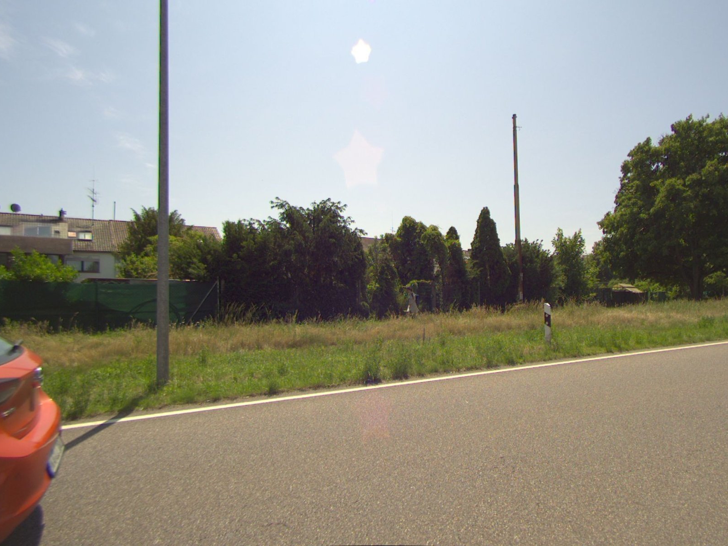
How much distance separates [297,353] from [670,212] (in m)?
35.6

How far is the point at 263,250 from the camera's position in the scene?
1705 centimetres

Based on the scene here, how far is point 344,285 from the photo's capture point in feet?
62.3

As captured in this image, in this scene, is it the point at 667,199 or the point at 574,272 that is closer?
the point at 574,272

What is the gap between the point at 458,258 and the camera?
71.2 ft

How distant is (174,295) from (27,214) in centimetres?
4082

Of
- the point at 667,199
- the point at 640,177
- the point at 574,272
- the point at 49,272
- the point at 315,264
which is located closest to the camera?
the point at 49,272

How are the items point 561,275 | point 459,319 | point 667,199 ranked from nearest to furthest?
point 459,319
point 561,275
point 667,199

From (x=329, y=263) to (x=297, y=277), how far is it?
4.80 feet

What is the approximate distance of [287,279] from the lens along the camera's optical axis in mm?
17707

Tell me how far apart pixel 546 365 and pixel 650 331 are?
5.83m

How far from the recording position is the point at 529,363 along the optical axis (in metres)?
7.72

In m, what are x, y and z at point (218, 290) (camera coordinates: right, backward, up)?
(-5.30, -16.59, -0.64)

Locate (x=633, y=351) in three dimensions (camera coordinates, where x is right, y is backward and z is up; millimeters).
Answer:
(5639, -9124, -1574)

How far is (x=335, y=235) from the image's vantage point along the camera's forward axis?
17405 millimetres

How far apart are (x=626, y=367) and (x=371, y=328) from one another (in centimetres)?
617

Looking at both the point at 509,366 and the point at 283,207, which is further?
the point at 283,207

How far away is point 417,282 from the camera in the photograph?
2274cm

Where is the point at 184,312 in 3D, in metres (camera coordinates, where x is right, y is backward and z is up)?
(-6.33, -16.18, -1.35)

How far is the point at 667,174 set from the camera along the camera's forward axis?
34298 mm

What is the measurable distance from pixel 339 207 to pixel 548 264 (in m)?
13.3

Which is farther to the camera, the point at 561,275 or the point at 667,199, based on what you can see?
the point at 667,199

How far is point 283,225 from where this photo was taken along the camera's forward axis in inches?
727
